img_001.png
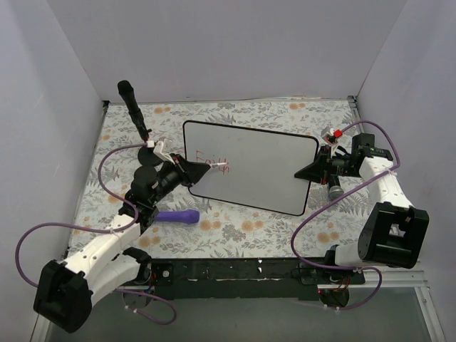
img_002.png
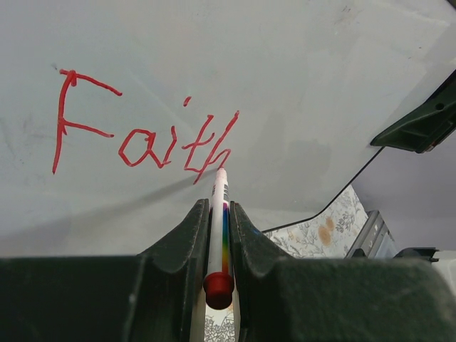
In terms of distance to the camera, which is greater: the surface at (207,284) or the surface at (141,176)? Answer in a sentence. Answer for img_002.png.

Looking at the surface at (207,284) and the surface at (141,176), the one further back is the surface at (141,176).

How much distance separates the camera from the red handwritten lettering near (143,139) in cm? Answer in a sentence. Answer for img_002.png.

The picture puts the red handwritten lettering near (143,139) at a depth of 15.7cm.

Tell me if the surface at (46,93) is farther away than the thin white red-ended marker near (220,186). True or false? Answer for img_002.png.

false

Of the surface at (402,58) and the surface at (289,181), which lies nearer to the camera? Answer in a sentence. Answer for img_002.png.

The surface at (402,58) and the surface at (289,181) differ in depth, and the closer of them is the surface at (402,58).

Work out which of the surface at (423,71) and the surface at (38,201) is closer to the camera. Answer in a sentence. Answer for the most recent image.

The nearer to the camera, of the surface at (423,71) and the surface at (38,201), is the surface at (38,201).

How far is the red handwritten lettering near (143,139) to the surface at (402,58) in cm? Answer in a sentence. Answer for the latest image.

Going straight from the red handwritten lettering near (143,139) to the surface at (402,58) covers 22.5cm.

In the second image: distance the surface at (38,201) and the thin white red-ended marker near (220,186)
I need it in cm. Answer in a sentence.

Measured in 3D, the distance from the surface at (38,201) to the thin white red-ended marker near (220,186) is 10.0cm.

